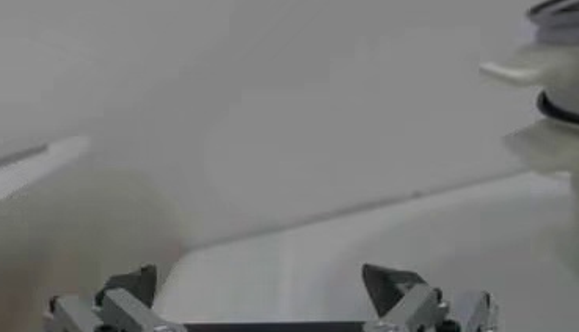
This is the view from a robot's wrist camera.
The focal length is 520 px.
A string stretched from pixel 132,204 to pixel 554,69 would measure 56.1cm.
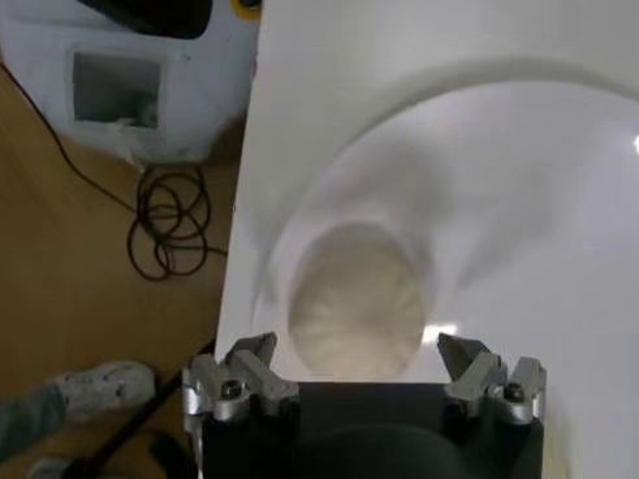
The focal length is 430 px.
A string stretched from pixel 155,378 to the bun located at 357,302 would measure 102.6cm.
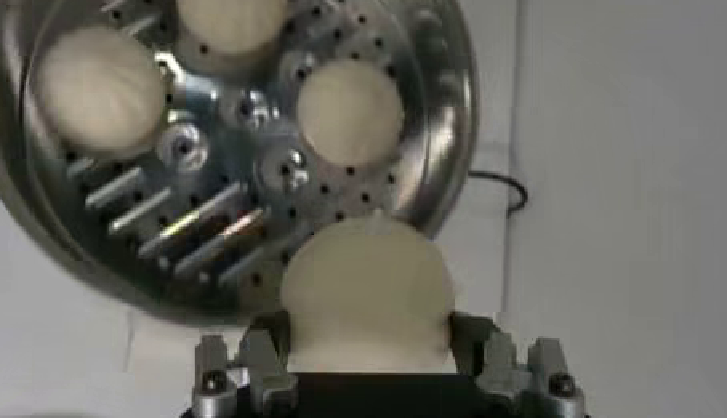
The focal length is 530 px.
A string stretched from the perforated basket located at 133,209 to pixel 524,124 would measure 43.3cm.
